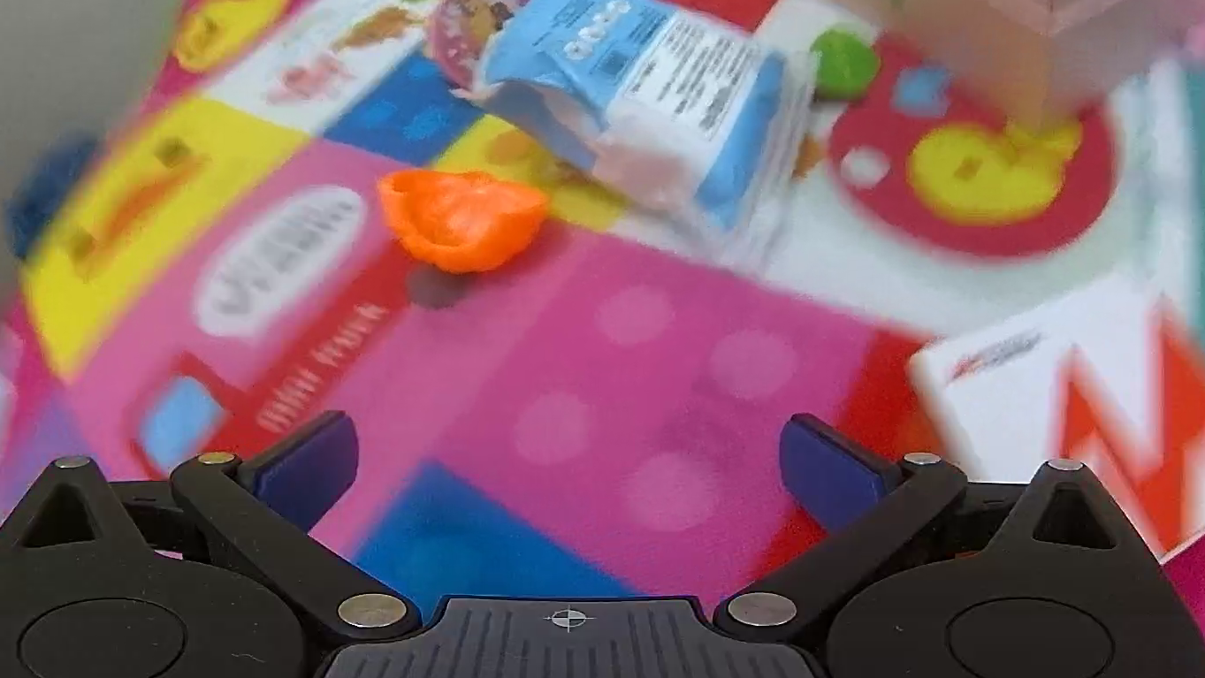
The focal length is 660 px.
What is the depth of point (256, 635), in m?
0.052
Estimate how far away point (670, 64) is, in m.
0.206
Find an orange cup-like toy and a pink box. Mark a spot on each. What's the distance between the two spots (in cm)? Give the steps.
Orange cup-like toy: pixel (463, 223), depth ≈ 22.8 cm
Pink box: pixel (1042, 40), depth ≈ 16.3 cm
Gap in the image plane ≈ 19.8 cm
Depth gap = 22.8 − 16.3 = 6.5 cm
Total distance = √(gap in the image plane² + depth gap²) = √(19.8² + 6.5²) = 20.8 cm
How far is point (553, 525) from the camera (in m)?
0.164
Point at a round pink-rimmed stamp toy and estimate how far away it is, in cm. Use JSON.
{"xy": [477, 7], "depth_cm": 29.2}
